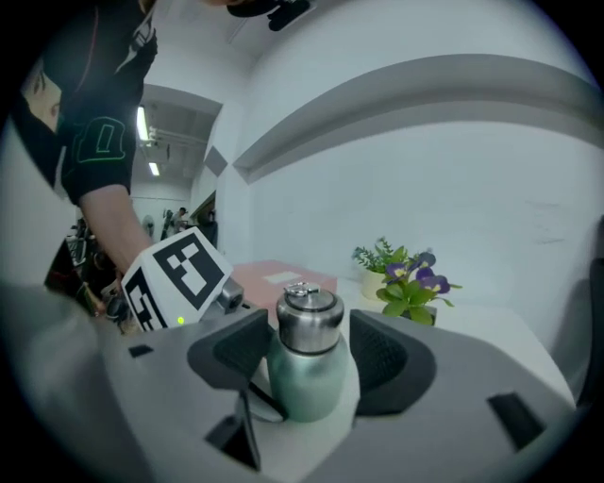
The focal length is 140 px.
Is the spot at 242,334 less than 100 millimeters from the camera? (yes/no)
yes
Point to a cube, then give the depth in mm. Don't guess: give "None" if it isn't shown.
175,278, 78 millimeters
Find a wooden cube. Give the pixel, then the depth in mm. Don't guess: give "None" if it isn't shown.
None
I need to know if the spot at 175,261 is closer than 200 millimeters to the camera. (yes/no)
yes
